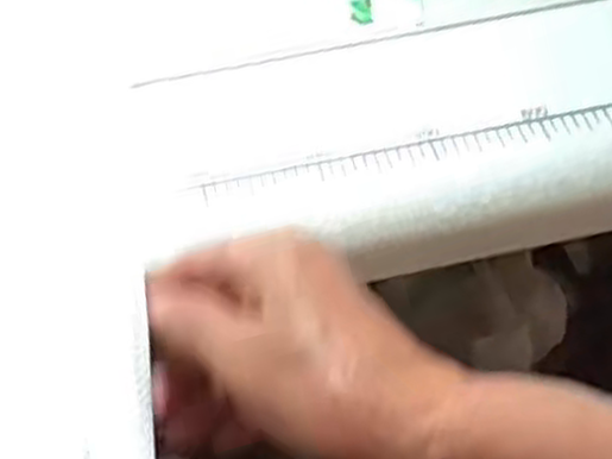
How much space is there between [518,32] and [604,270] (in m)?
0.637

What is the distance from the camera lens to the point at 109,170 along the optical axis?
0.390 meters

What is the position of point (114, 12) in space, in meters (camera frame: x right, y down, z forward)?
(-0.092, -0.105, 0.448)

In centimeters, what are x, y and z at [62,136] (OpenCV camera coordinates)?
(-10.2, -3.9, 39.2)

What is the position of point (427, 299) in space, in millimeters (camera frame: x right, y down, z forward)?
(74, 42, 586)

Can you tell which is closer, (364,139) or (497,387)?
(497,387)

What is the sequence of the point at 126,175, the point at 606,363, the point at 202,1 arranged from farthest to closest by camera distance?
the point at 606,363 > the point at 202,1 > the point at 126,175

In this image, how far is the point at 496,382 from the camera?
29.9 cm

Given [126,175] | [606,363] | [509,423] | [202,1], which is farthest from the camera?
[606,363]

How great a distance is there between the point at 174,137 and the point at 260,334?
0.126 m

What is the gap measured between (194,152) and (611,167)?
17.6 centimetres

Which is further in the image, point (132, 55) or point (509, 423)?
point (132, 55)

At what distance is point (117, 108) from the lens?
1.339 feet

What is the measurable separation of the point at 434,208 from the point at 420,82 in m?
0.067

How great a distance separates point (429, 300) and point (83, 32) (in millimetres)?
270

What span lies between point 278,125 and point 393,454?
0.170 m

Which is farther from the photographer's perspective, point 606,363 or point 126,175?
point 606,363

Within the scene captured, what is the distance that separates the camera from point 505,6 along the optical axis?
45.6 cm

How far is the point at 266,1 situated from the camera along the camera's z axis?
0.460 metres

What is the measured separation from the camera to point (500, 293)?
56.3 centimetres

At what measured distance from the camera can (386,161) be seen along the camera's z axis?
40.4 centimetres

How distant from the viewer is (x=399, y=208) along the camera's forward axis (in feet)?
1.297

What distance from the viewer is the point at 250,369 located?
30.9 centimetres
